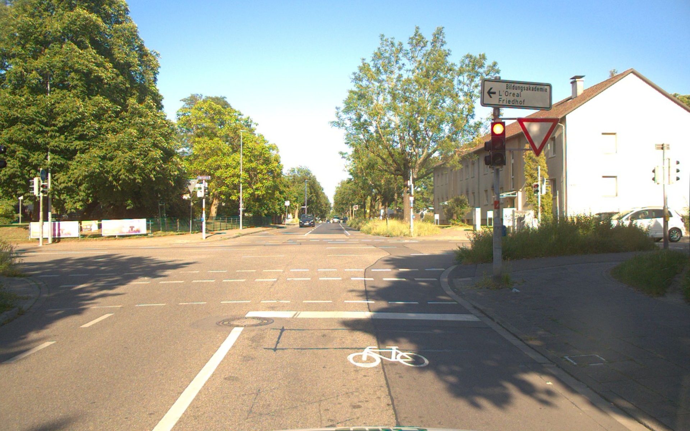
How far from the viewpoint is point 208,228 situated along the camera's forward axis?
40853 millimetres

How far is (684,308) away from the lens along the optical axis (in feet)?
27.4

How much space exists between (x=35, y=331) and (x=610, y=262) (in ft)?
37.8

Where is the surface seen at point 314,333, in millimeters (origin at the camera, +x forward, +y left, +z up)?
(7225, 453, -1442)

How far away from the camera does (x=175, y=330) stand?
7.57 m

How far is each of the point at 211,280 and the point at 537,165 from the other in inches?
1047

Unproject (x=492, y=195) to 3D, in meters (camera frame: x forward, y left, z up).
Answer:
(53.31, -13.00, 1.45)

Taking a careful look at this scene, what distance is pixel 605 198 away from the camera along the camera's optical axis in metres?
38.8

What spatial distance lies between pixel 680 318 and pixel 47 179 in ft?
98.3

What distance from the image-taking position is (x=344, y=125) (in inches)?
1595

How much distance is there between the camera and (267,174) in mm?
56359

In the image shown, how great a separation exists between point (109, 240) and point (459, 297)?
26.8 metres

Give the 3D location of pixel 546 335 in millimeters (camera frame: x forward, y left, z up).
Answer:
(7159, -2416, -1450)

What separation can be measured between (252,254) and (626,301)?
46.7 feet

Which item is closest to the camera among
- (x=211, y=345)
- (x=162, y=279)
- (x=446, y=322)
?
(x=211, y=345)

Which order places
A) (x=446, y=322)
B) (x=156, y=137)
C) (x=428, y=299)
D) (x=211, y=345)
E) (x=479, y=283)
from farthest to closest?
(x=156, y=137) > (x=479, y=283) > (x=428, y=299) > (x=446, y=322) > (x=211, y=345)

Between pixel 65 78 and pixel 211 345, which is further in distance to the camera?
pixel 65 78

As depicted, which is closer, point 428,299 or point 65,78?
point 428,299

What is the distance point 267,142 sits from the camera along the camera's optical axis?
62632 millimetres

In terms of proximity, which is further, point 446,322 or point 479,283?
point 479,283

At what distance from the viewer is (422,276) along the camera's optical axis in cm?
1353

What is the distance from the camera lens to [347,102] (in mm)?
39899

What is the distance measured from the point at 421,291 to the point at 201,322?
458cm
